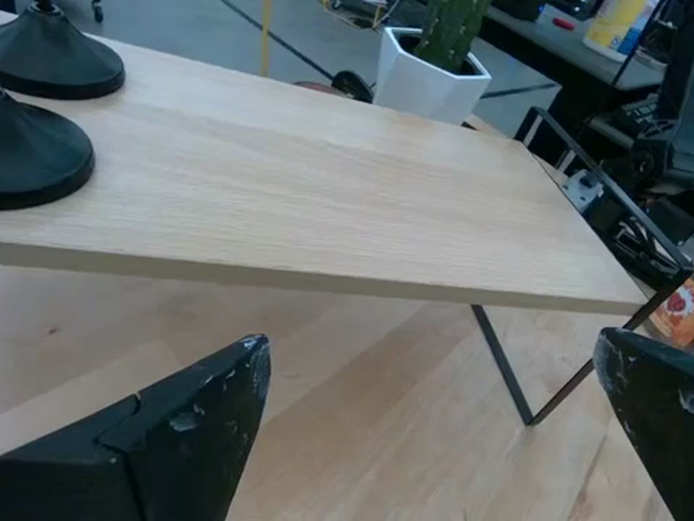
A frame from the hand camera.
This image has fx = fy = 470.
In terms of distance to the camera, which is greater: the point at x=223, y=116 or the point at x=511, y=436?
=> The point at x=511, y=436
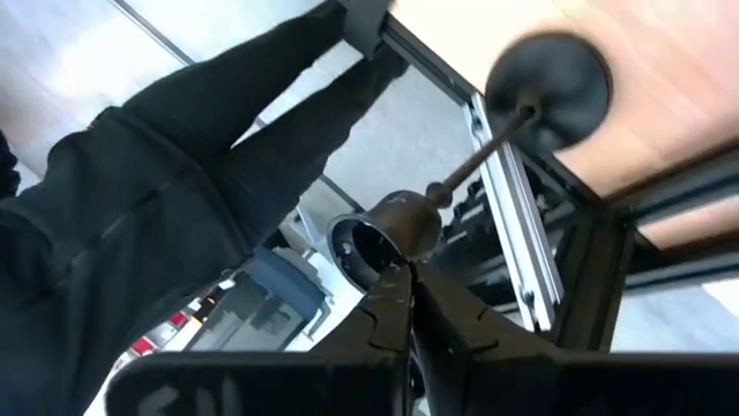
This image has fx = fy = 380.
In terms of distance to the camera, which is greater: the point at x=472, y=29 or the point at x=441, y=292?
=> The point at x=472, y=29
